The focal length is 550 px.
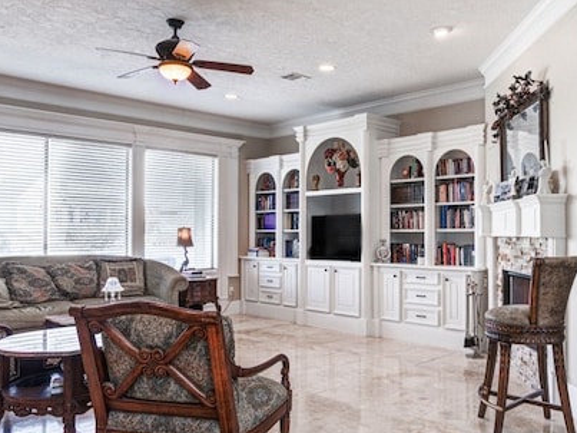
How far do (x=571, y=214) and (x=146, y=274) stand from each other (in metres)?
4.98

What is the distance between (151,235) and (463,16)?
5.01 metres

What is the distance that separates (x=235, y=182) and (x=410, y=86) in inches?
128

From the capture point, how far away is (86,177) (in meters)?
7.00

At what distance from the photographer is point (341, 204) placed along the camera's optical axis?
7.61m

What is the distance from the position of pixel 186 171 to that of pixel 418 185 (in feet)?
11.1

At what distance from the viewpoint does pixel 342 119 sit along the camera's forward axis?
697 centimetres

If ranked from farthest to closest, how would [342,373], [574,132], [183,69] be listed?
[342,373]
[183,69]
[574,132]

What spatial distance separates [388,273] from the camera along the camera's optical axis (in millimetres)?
6471

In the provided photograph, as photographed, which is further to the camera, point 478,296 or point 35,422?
point 478,296

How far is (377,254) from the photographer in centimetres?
664

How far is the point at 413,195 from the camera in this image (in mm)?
6474

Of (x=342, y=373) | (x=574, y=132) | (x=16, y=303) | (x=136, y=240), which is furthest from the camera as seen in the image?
(x=136, y=240)

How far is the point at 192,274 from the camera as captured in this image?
7.32 m

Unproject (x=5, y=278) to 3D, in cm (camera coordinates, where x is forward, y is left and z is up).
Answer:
(595, 291, -64)

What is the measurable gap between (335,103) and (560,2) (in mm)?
3832

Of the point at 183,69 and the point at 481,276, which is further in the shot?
the point at 481,276

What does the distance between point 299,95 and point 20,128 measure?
321cm

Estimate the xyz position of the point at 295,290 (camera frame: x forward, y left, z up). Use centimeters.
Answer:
(759, -11, -102)

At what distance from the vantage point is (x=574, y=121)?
135 inches

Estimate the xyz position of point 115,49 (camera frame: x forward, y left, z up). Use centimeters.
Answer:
(522, 159, 154)

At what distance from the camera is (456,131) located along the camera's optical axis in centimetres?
587

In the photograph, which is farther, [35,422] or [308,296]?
[308,296]
